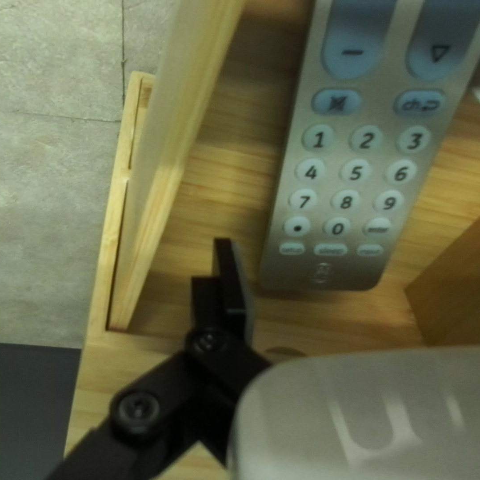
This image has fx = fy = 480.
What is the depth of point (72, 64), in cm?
25.4
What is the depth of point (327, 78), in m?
0.134
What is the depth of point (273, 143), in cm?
17.1
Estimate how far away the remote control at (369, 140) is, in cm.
15.3
